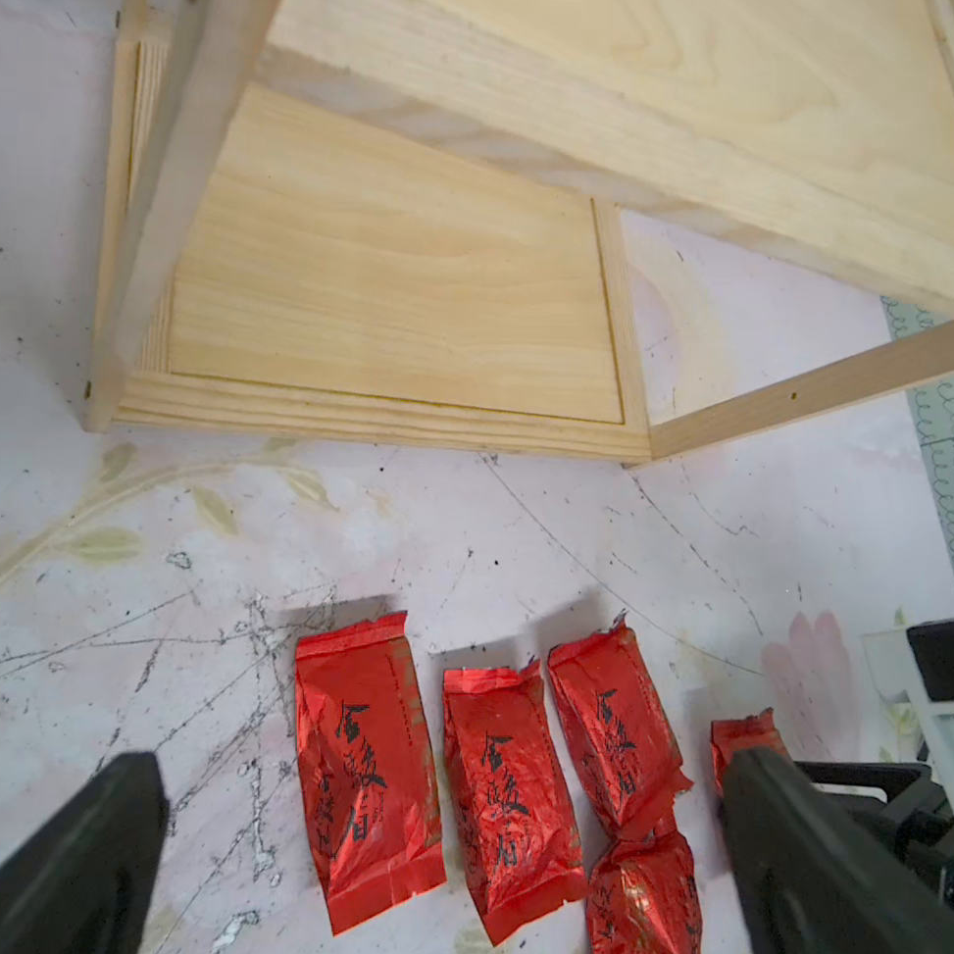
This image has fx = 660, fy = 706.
Question: distance from fingertips to the red foil sachet at (623, 741) (centimetres)? Just the number.
Answer: 27.2

Question: distance from fingertips to the red tea bag at (368, 775) (centimetres)? Just the number.
Answer: 18.7

